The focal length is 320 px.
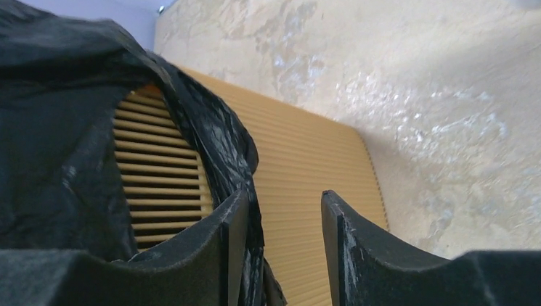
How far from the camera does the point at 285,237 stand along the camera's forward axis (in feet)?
0.660

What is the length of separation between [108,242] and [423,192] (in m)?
0.244

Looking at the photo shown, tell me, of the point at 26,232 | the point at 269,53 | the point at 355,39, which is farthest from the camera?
the point at 269,53

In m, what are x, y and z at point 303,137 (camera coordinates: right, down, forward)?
(0.028, -0.013, 0.258)

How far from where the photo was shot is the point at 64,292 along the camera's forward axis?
0.111ft

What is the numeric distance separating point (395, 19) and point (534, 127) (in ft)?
0.529

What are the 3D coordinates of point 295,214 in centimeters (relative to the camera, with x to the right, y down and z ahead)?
(1.7, 4.2, 21.6)

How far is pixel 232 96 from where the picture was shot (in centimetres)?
22.0

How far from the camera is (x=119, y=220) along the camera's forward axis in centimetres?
13.7

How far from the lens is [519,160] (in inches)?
8.50

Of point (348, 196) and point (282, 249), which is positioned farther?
point (348, 196)

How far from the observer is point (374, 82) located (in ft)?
1.048

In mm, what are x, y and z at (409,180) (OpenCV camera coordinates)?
(127, 25, 279)

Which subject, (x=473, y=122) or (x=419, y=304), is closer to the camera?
(x=419, y=304)

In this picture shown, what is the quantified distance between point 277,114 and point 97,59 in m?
0.131

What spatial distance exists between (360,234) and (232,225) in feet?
0.144

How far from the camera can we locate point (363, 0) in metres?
0.339

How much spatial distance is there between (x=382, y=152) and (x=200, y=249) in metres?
0.261

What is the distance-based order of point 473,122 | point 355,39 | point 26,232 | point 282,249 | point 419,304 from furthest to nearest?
1. point 355,39
2. point 473,122
3. point 282,249
4. point 26,232
5. point 419,304

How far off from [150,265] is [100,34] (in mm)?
126

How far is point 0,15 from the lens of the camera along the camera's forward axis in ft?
0.476

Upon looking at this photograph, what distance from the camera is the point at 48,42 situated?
14.0 cm

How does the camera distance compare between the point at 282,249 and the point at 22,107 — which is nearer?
the point at 22,107
